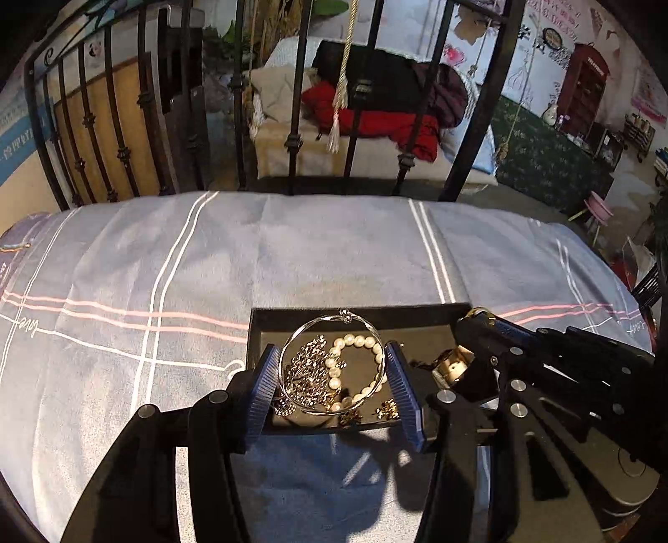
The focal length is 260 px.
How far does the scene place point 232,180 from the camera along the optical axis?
3.958ft

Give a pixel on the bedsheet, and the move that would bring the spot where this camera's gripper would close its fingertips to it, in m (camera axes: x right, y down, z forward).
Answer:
(292,251), offset (-0.043, -0.067, 0.141)

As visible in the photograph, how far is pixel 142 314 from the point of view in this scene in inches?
7.83

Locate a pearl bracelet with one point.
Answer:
(355,343)

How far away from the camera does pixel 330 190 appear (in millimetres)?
1020

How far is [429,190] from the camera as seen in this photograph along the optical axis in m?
1.005

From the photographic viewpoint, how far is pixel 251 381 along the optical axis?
0.271 ft

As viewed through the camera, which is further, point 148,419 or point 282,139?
point 282,139

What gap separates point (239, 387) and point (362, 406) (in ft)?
0.455

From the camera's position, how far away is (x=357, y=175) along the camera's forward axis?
3.032ft

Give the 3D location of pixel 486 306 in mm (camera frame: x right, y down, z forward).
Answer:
(177, 29, 258)

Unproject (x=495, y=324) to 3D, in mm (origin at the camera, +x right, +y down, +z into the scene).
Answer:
(96, 25, 129)

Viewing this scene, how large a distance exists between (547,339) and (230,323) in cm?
23.8

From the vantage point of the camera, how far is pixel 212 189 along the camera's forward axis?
115.4 cm

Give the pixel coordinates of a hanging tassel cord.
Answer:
(340, 96)

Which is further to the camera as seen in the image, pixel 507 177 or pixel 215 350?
pixel 507 177

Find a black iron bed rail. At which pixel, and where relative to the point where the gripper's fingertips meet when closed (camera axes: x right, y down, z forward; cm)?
(292, 138), offset (-7.7, -30.5, 29.6)

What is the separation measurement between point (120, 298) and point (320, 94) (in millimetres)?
1008

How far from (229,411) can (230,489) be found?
0.031 m

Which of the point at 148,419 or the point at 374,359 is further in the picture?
the point at 374,359

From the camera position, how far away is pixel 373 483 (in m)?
0.148

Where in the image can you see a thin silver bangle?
[311, 324]
